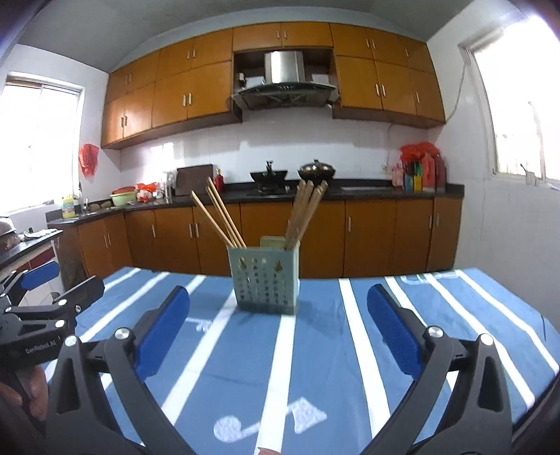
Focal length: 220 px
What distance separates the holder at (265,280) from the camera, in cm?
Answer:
40.1
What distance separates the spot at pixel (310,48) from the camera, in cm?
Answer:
140.6
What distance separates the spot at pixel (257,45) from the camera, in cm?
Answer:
140.9
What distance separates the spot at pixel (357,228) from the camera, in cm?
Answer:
153.2
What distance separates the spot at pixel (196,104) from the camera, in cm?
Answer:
156.0
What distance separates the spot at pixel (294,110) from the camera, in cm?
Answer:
188.5
